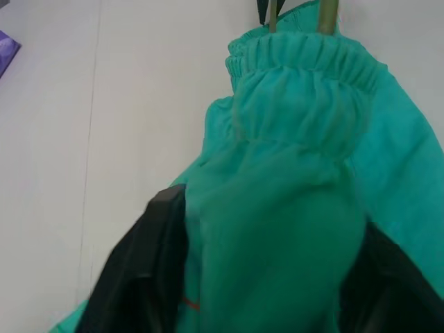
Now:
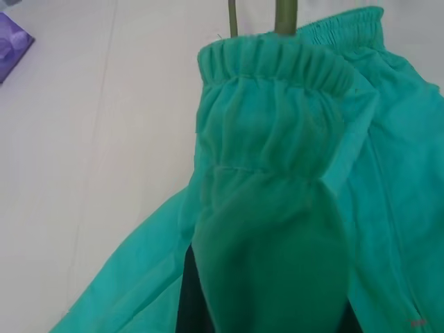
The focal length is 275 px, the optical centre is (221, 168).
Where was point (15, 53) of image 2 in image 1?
[2, 60]
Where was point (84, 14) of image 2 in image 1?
[68, 18]
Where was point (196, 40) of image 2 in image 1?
[179, 37]
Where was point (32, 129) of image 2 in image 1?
[27, 132]
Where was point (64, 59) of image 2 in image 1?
[52, 63]
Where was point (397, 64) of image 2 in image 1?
[357, 49]
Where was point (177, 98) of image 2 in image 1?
[165, 93]
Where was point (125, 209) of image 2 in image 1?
[124, 199]
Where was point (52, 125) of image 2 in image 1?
[47, 128]
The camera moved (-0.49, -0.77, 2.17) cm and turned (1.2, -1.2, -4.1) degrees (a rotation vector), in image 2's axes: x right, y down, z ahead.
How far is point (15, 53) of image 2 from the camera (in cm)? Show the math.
Match in image 1: (2, 60)
Lens distortion: too large to triangulate
Depth ~ 46.7 cm
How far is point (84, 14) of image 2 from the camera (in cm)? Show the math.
Match in image 1: (68, 18)
Lens distortion: small
Corrected for the turn = (68, 18) rotated by (-1.2, 1.2, 4.1) degrees = (88, 17)
Parallax in x = 88 - 84 = 4 px, too small to triangulate
Depth ~ 45.4 cm
